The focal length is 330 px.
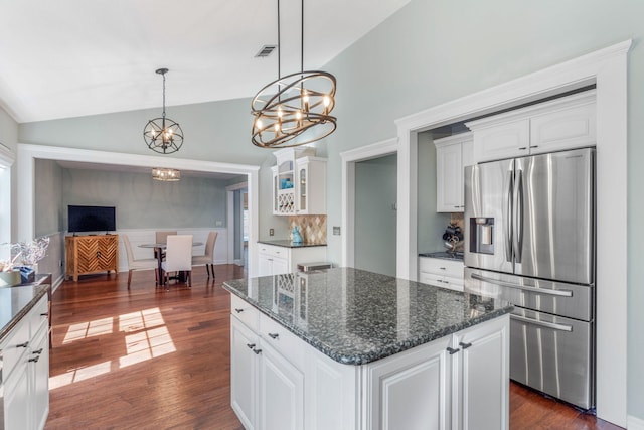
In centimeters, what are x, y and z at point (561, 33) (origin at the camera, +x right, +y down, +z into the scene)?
(164, -124, 229)

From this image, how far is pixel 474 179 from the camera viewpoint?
282 cm

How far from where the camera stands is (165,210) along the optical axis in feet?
27.2

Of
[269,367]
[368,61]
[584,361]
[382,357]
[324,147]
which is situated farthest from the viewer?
[324,147]

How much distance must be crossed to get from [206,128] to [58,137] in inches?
72.0

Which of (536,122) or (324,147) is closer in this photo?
(536,122)

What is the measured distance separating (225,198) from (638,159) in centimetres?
838

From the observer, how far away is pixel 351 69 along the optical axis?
4.26 meters

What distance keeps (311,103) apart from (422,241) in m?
2.78

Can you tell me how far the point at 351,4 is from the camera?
126 inches

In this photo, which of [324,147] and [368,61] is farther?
[324,147]

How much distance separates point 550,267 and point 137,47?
365 centimetres

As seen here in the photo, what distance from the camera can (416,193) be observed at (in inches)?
136

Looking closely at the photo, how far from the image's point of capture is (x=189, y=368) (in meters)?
2.84

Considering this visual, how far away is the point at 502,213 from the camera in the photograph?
103 inches

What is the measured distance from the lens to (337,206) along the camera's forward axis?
182 inches

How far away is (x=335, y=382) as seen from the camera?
3.70 feet

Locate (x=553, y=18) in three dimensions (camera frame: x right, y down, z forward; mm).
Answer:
(1615, -1367, 2326)

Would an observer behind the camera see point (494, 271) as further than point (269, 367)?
Yes

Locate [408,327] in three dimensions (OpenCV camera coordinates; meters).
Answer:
(0.33, 0.43, 1.28)

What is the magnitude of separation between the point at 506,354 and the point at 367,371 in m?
0.95

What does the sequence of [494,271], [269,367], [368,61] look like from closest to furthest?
[269,367]
[494,271]
[368,61]

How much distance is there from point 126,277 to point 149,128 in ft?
12.6
